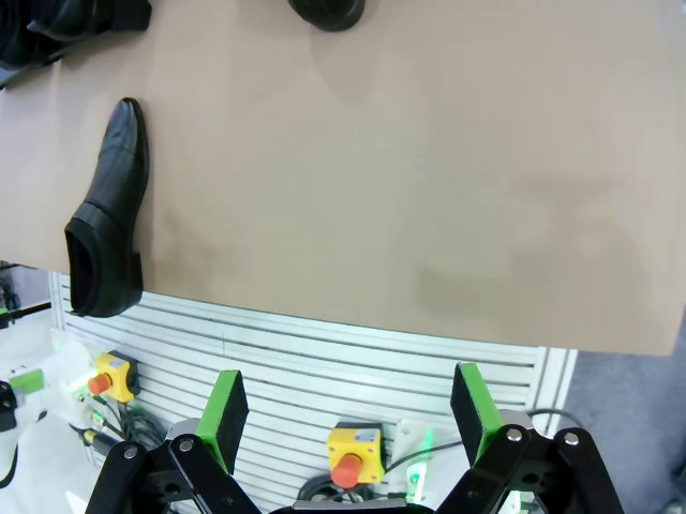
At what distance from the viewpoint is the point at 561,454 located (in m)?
0.09

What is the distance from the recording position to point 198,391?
0.65 metres

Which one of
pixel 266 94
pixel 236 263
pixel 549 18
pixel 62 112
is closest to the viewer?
pixel 549 18

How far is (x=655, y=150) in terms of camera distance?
278mm

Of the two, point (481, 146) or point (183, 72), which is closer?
point (481, 146)

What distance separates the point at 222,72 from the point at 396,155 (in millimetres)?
220

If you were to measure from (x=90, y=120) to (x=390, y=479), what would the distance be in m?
0.71

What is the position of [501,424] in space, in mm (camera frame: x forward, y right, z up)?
(99, 45, -46)

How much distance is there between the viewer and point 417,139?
1.135 ft

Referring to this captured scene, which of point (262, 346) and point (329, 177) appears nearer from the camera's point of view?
point (329, 177)

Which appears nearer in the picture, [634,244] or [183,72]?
[634,244]

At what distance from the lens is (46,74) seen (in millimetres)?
478

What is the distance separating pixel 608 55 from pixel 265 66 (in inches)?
13.99

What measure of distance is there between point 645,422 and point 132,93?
1.83 m

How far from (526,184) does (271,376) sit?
1.529 feet

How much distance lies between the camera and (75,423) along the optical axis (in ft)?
2.17

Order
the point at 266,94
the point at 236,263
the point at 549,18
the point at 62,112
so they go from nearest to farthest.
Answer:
the point at 549,18 → the point at 266,94 → the point at 236,263 → the point at 62,112

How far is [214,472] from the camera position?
0.275 feet

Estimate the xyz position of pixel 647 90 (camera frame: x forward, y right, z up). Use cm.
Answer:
(26.9, 30.1, 17.2)

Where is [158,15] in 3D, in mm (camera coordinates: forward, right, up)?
(399, -244, 330)

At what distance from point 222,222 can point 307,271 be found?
0.11 meters

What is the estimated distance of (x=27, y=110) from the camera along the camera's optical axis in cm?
50.5

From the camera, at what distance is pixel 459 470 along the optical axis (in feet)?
1.50
